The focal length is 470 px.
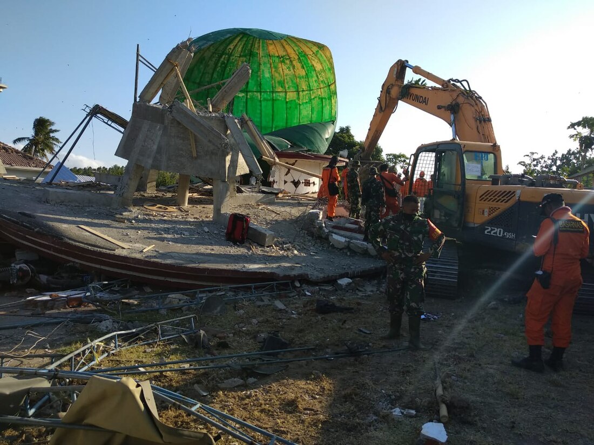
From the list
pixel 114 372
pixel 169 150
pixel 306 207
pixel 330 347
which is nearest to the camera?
pixel 114 372

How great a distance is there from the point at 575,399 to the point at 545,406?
382 millimetres

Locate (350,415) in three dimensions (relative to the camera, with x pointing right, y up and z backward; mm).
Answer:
(438, -1591, -3881)

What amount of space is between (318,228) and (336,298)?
11.2 feet

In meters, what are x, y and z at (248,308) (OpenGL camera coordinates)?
(-0.73, -1.30, -7.10)

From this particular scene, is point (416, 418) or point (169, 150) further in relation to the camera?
point (169, 150)

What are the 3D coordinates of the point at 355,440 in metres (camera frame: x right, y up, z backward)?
(0.43, -1.61, -3.48)

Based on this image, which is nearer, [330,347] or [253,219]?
[330,347]

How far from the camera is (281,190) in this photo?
1730 cm

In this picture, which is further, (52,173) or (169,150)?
(52,173)

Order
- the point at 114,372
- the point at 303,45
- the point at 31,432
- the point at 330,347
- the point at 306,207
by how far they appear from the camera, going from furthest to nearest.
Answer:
the point at 303,45, the point at 306,207, the point at 330,347, the point at 114,372, the point at 31,432

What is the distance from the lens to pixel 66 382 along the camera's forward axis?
370 cm

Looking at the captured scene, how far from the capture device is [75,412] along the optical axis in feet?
9.25

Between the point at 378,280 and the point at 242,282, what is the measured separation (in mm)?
2830

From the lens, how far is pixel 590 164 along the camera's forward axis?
2058cm

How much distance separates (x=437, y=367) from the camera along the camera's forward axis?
4879 millimetres

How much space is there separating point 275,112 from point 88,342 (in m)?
21.0

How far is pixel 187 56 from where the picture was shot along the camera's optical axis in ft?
36.3

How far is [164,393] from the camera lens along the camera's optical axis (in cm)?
347

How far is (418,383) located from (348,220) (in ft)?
26.0

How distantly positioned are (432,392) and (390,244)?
186 cm

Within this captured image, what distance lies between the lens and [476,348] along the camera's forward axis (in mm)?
5535

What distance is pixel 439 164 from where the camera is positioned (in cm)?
855
